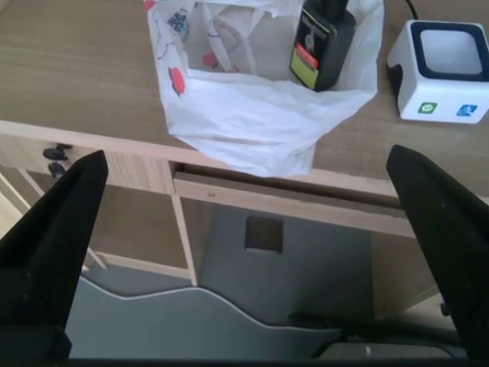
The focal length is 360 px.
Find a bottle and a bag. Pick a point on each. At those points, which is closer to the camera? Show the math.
Bottle: at (328, 22), depth ~ 38.6 cm
Bag: at (245, 113), depth ~ 34.7 cm
Compare the depths: 34.7 < 38.6
Answer: bag
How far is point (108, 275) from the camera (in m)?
1.06
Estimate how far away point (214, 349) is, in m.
0.95
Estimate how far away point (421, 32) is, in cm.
43.1
